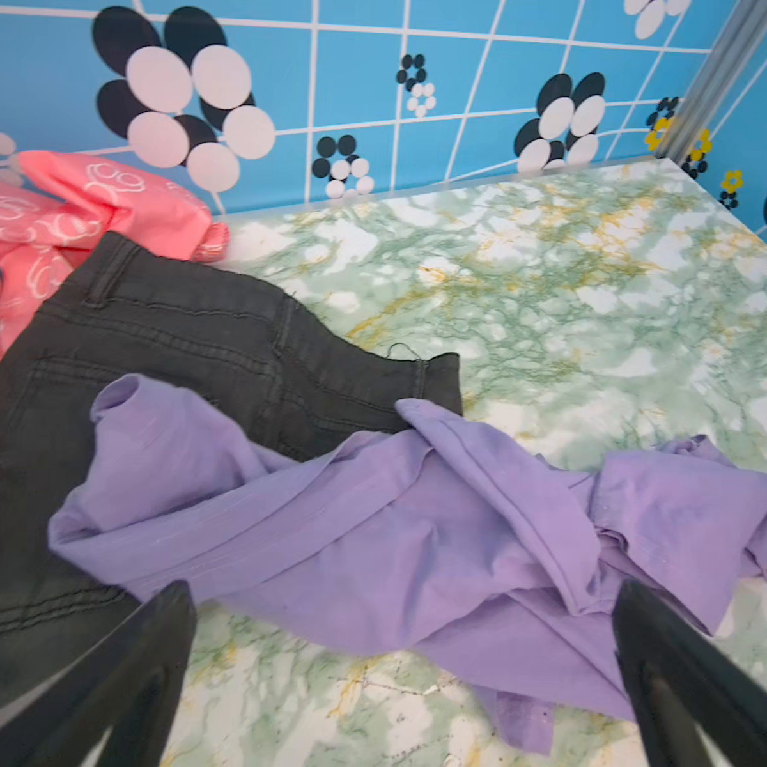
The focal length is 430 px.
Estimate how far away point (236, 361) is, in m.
0.295
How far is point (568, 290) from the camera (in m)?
0.498
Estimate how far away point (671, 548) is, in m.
0.294
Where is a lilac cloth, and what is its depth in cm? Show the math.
Pixel: (428, 541)
Edge pixels: (50, 520), (727, 608)
Apparent span = sqrt((727 - 50)**2 + (608 - 520)**2) = 683 px
Real span ~ 41.0 cm
Distance from the camera = focal length * real span / apparent span = 430 * 41.0 / 683 = 25.8 cm
